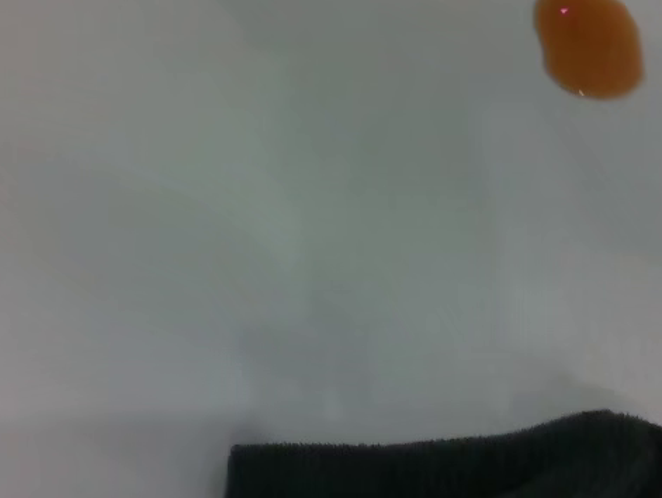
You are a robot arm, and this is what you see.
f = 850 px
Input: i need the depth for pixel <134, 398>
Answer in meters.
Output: About 0.250 meters.
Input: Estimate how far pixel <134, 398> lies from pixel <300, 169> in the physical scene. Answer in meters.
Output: About 0.091 meters.
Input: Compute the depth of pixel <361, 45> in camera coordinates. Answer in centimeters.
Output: About 30.0 centimeters.
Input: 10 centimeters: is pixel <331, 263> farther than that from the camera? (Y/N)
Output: Y.
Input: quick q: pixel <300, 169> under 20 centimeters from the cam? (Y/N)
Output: N.
